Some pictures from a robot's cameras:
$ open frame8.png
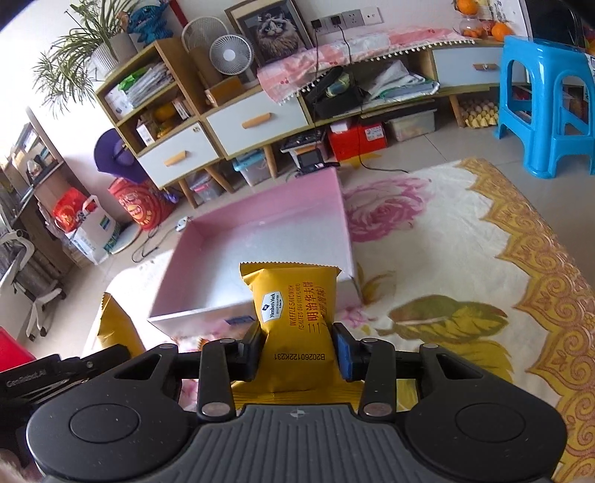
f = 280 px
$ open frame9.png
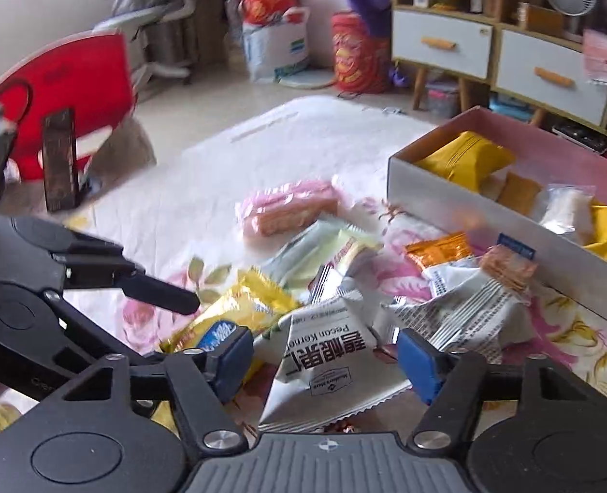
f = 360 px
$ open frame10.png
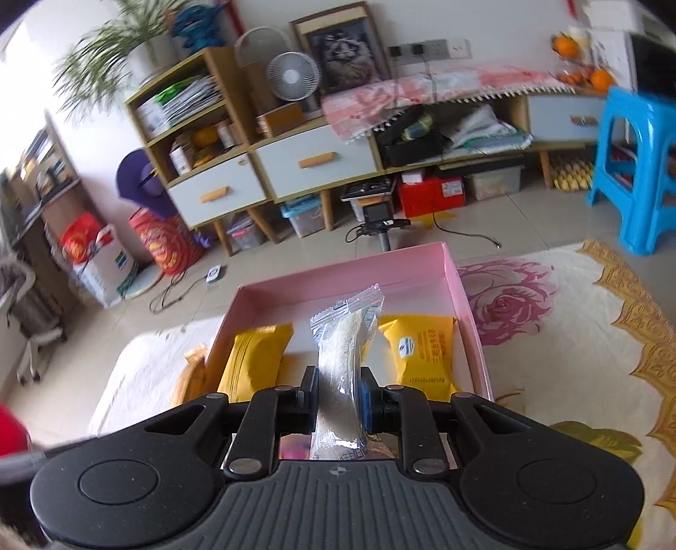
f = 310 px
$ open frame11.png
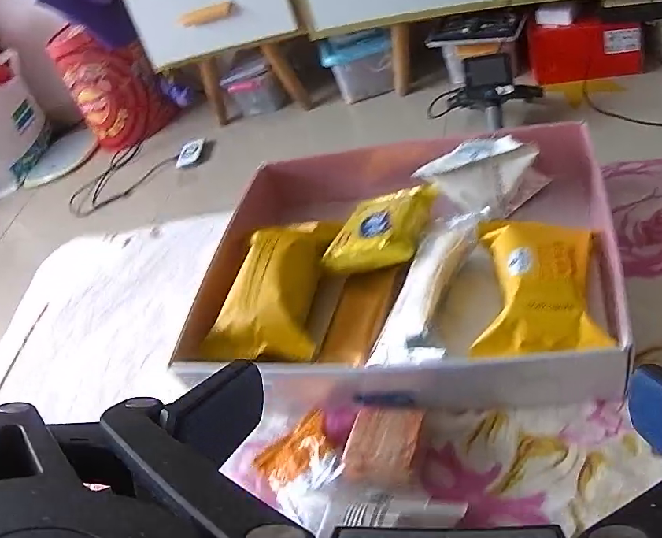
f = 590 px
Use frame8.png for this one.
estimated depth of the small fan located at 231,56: 85.6 cm
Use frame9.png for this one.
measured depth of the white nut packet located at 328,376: 14.8 cm
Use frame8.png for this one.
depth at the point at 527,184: 64.9 cm
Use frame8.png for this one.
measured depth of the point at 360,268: 29.3 cm
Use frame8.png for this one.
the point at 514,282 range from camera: 20.5 cm
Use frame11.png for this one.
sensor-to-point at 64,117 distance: 173.5 cm
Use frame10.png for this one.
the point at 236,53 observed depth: 84.5 cm
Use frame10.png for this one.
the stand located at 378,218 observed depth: 90.0 cm
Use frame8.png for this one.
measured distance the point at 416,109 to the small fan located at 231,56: 77.6 cm
